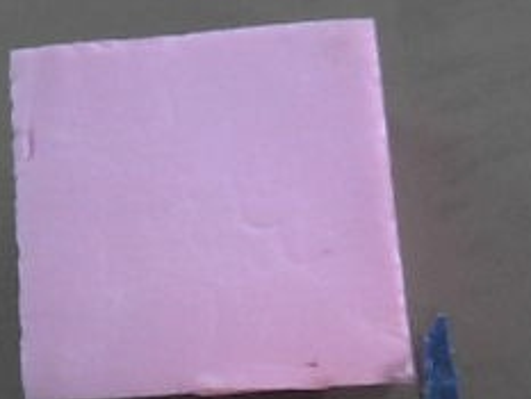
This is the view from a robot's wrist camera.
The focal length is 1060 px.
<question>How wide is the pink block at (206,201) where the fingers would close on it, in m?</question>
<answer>0.060 meters</answer>
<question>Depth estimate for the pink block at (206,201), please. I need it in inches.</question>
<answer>6.6 inches</answer>
